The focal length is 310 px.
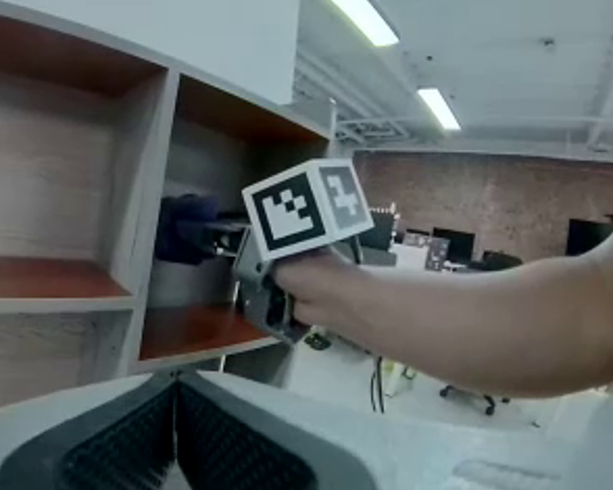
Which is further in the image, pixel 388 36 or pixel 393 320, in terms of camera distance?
pixel 388 36

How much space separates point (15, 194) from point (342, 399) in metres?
2.413

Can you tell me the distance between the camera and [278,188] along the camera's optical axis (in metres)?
0.254

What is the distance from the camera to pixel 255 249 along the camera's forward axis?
0.883 feet

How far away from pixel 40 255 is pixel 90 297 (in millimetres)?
127

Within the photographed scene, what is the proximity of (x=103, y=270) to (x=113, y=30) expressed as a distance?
0.298 metres

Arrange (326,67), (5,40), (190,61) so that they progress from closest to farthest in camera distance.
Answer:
1. (5,40)
2. (190,61)
3. (326,67)

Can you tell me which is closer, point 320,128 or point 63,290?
point 63,290

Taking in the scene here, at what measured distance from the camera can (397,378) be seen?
2587mm

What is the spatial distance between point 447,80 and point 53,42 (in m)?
4.186

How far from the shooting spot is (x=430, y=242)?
2576 millimetres

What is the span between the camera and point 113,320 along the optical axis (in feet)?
0.854

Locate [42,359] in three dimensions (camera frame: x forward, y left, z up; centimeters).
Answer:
(27.7, 29.9, -15.1)

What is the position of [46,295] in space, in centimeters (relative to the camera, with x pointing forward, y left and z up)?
(18.1, 19.0, -4.4)

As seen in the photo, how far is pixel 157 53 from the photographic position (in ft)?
0.704

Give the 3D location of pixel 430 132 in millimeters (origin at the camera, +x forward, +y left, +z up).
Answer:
(5028, -2024, 1701)

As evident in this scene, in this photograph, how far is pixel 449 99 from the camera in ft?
13.078

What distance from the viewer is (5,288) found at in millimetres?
164

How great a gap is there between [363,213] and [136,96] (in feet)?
0.796

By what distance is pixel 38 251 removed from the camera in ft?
0.833

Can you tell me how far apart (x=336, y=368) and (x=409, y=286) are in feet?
8.692

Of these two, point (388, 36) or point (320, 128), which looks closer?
point (320, 128)

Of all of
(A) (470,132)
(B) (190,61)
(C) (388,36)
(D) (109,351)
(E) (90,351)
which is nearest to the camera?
(D) (109,351)
